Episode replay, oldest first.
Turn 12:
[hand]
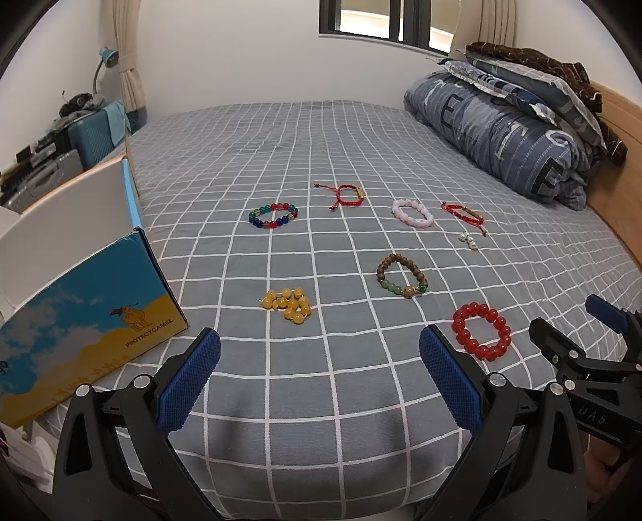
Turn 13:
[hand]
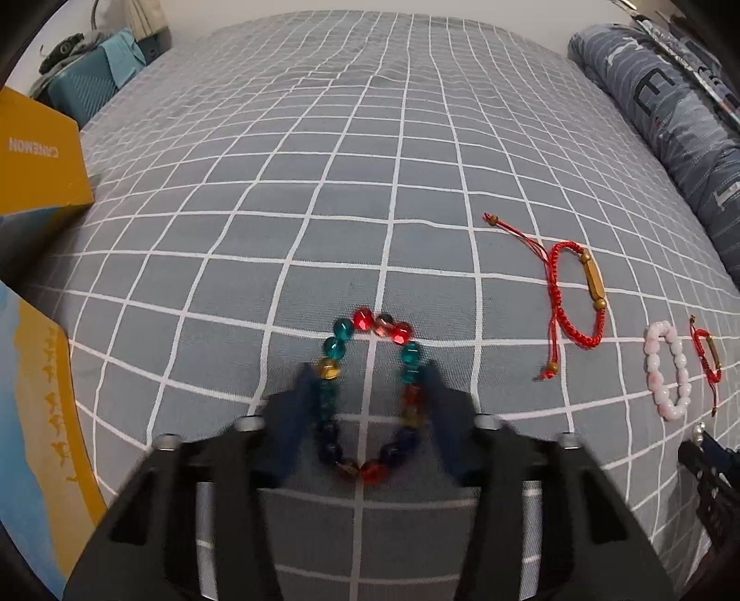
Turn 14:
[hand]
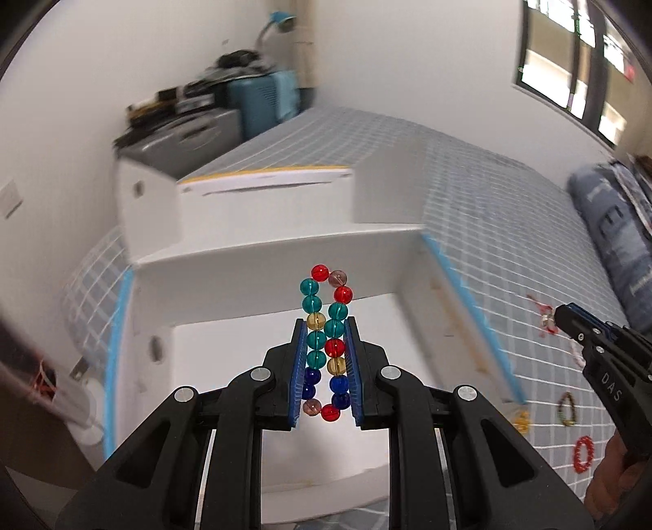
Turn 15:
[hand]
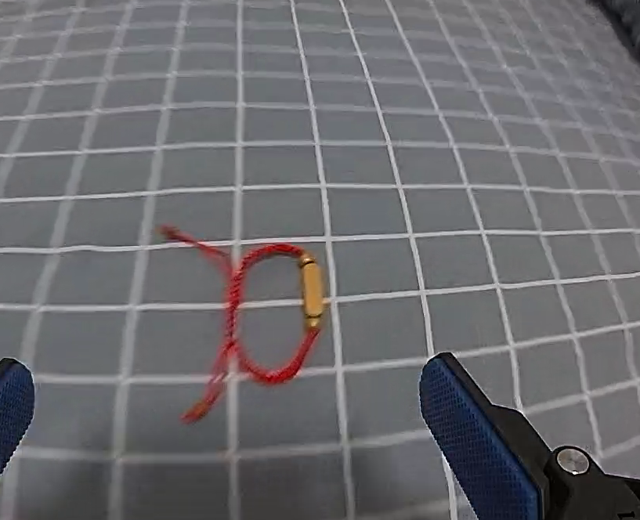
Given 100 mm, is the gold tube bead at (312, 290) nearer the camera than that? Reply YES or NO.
NO
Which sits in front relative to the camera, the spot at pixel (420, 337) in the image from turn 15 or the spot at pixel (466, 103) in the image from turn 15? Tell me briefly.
The spot at pixel (420, 337) in the image from turn 15.
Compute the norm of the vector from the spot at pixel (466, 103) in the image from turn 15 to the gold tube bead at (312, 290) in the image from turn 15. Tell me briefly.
220 mm
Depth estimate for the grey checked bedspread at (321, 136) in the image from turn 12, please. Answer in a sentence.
The camera is 745 mm from the grey checked bedspread at (321, 136) in the image from turn 12.
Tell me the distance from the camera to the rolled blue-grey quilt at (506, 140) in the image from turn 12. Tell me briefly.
About 494 mm.
